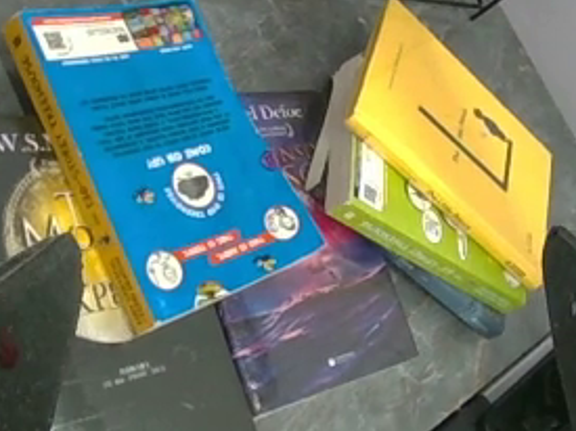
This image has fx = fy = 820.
**Question:** How long does the blue cover @ column 208, row 224 measure from end to end?
[A] 97 mm
[B] 49 mm
[C] 388 mm
[D] 195 mm
**Answer:** [D] 195 mm

**Question:** Of the two, the black-and-gold book @ column 151, row 404 and the yellow book @ column 422, row 111, which is closest to the camera?
[A] the black-and-gold book
[B] the yellow book
**Answer:** [A] the black-and-gold book

